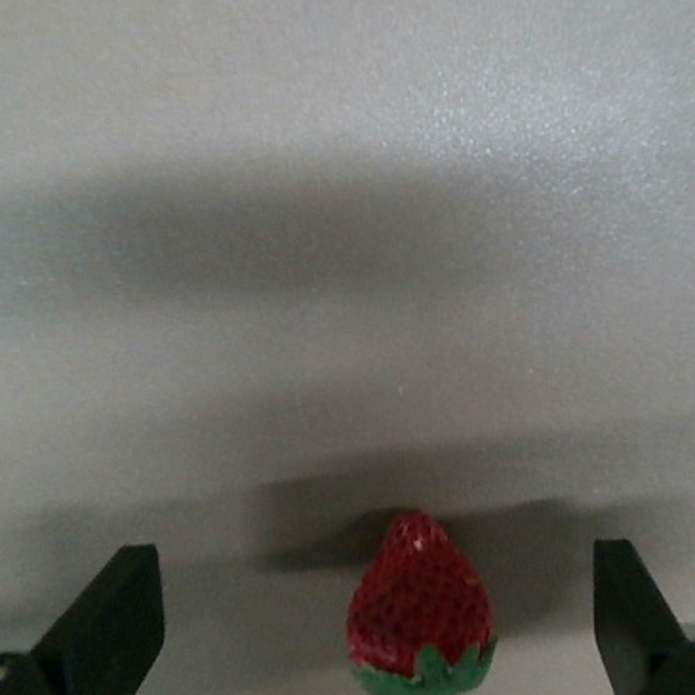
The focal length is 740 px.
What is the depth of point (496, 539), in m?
0.17
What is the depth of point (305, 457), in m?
0.16
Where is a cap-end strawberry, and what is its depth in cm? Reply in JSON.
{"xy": [436, 680], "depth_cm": 14.6}
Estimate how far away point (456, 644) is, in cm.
14.7
